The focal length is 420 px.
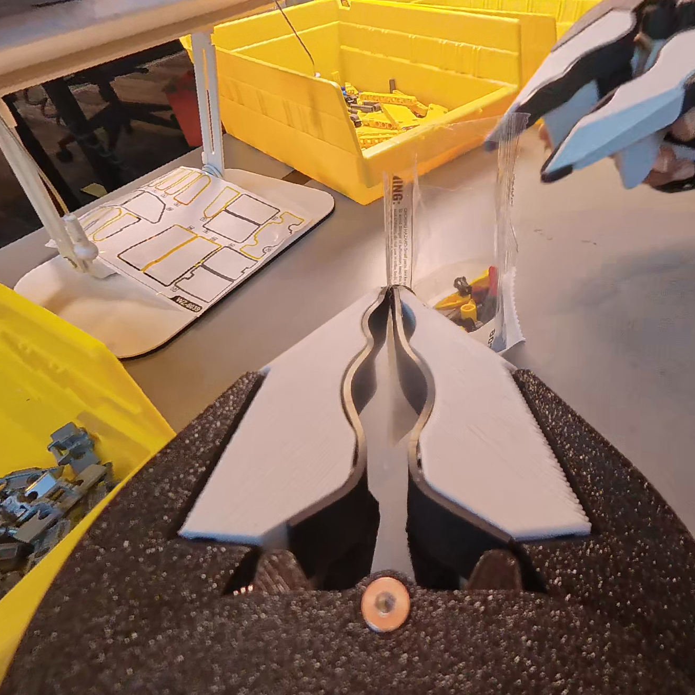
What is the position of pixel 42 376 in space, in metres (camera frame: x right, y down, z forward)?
(-0.139, 0.012, 0.218)

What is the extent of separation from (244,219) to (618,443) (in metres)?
0.316

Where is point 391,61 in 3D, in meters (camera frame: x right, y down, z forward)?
(0.058, -0.344, 0.493)

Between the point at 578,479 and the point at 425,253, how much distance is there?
0.103m

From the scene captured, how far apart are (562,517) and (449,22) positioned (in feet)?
1.660

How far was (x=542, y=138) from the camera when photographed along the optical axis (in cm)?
41.7

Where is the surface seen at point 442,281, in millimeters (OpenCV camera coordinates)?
(39, -27, 163)

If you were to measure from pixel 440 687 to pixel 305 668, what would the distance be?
0.049 ft

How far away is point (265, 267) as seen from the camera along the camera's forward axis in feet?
1.107

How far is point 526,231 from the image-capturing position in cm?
31.9

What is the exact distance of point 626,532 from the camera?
0.060 m

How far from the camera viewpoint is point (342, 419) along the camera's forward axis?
0.280ft

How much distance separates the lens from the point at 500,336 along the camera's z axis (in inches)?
7.74

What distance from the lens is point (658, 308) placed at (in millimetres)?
245

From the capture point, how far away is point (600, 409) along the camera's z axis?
208mm

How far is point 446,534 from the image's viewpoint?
7.1cm
